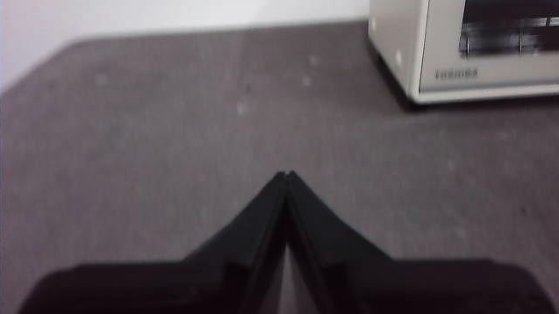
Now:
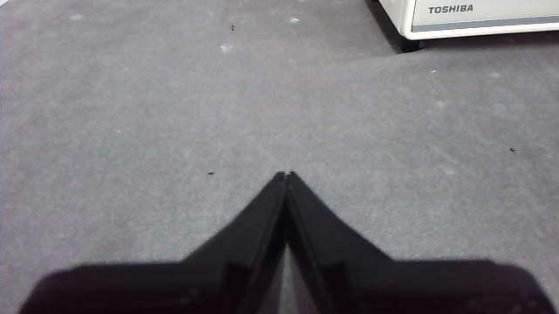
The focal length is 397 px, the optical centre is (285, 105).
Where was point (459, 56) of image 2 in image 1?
[466, 117]
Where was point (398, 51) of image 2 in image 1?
[407, 113]
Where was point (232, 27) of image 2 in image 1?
[248, 89]
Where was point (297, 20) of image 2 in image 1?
[310, 82]
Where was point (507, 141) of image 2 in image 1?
[518, 202]
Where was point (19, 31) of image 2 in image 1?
[48, 91]
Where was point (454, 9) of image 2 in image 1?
[459, 73]
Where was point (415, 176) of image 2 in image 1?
[428, 237]
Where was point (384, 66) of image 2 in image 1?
[394, 126]
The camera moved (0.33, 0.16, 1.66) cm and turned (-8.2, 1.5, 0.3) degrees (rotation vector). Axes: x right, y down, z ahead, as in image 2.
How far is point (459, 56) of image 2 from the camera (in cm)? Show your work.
In image 1: (466, 117)
Lens distortion: small
Without the rotation = (466, 117) rotated by (8.2, -1.5, -0.3) degrees = (455, 59)
Disparity in x = 455 - 459 = -4 px, too small to triangulate
Depth by eye ≈ 39.8 cm
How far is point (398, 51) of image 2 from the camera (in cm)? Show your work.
In image 1: (407, 113)
Lens distortion: small
Without the rotation = (407, 113) rotated by (8.2, -1.5, -0.3) degrees = (396, 55)
Disparity in y = 55 - 51 = 4 px, too small to triangulate
Depth by eye ≈ 41.3 cm
